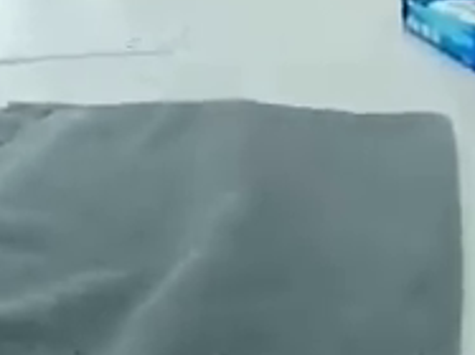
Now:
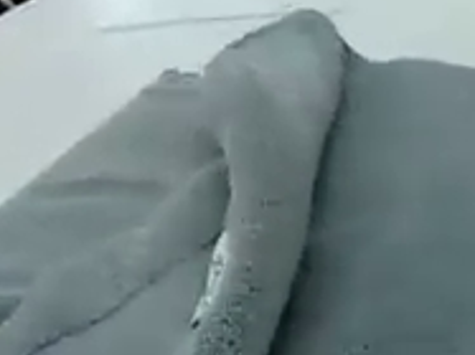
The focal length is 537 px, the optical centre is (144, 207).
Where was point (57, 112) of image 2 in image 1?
out of view
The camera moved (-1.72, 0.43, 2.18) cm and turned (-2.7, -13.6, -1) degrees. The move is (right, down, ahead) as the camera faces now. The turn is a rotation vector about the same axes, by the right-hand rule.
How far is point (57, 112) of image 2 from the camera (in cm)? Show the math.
In image 1: out of view, so can't triangulate
Estimated depth ≈ 44.8 cm
